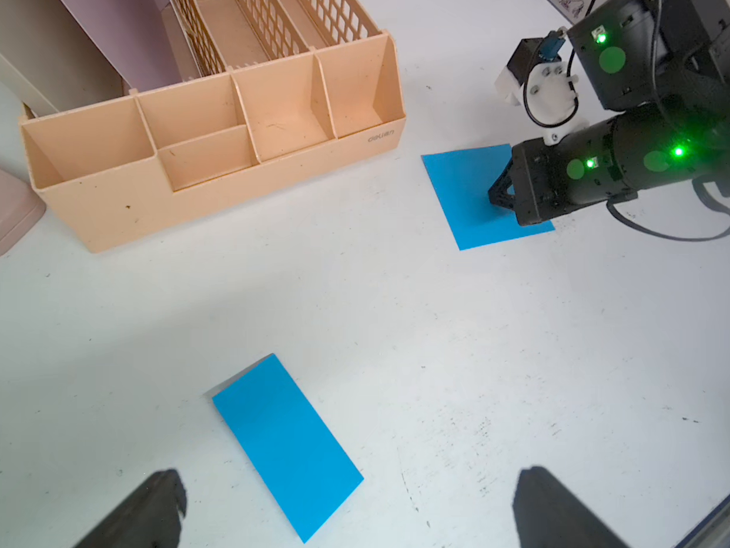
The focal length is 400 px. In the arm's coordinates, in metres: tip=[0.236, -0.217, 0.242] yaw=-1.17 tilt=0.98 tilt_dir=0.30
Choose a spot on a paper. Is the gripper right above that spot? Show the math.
Paper: at (310, 475)
Going straight down, the gripper lands at: (309, 491)
Error right in the image ≈ 0.000 m
Error up in the image ≈ 0.010 m
Image right, in the arm's axes = (cos(yaw), sin(yaw)) = (cos(-1.17), sin(-1.17)) = (0.390, -0.921)
Image up, in the arm's axes = (-sin(yaw), cos(yaw)) = (0.921, 0.390)
Move = error right * image right + error up * image up = 0.000 * (0.390, -0.921) + 0.010 * (0.921, 0.390) = (0.009, 0.004) m
Target = tip + move = (0.236, -0.217) + (0.009, 0.004) = (0.245, -0.213) m
Length of the move = sqrt(0.009^2 + 0.004^2) = 0.010 m
Lined up (within 0.02 m)? 0.010 < 0.02, so yes
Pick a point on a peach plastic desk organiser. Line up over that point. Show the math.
Peach plastic desk organiser: at (145, 161)
Going straight down, the gripper lands at: (309, 491)
Error right in the image ≈ -0.136 m
Error up in the image ≈ 0.204 m
Image right, in the arm's axes = (cos(yaw), sin(yaw)) = (cos(-1.17), sin(-1.17)) = (0.390, -0.921)
Image up, in the arm's axes = (-sin(yaw), cos(yaw)) = (0.921, 0.390)
Move = error right * image right + error up * image up = -0.136 * (0.390, -0.921) + 0.204 * (0.921, 0.390) = (0.135, 0.205) m
Target = tip + move = (0.236, -0.217) + (0.135, 0.205) = (0.371, -0.012) m
Length of the move = sqrt(0.135^2 + 0.205^2) = 0.245 m
Lined up before the move (within 0.02 m)? 0.245 >= 0.02, so no
